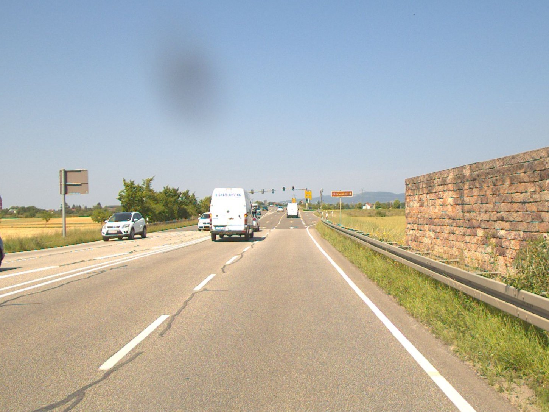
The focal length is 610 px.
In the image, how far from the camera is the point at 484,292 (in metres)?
7.27

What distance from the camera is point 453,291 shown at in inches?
324

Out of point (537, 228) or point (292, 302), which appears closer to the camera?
point (537, 228)

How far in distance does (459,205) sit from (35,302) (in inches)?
340

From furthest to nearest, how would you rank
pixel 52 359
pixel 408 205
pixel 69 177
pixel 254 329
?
1. pixel 69 177
2. pixel 408 205
3. pixel 254 329
4. pixel 52 359

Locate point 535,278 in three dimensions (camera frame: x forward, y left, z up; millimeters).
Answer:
(6450, -2801, -747)

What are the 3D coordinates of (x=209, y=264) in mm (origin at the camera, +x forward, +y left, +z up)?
(17728, 1889, -1615)

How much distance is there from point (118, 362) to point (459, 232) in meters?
8.99

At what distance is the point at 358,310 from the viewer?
9.59 m

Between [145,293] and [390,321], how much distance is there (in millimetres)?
5085

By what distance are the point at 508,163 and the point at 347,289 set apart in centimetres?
381

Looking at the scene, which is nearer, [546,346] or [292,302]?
[546,346]

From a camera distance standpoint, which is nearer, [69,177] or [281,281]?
[281,281]

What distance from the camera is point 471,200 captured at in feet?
40.6

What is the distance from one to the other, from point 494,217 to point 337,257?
978 cm

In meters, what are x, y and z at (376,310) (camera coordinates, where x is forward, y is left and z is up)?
(9.43, -1.59, -1.55)

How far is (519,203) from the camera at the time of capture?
10073 millimetres

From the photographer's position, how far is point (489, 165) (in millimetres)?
11424

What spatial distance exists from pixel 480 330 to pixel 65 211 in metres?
45.3

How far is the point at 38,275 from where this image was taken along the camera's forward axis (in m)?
14.9

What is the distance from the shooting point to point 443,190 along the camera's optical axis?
47.1 ft

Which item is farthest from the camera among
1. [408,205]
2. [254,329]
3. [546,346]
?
[408,205]

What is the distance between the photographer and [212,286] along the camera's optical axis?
12580 millimetres
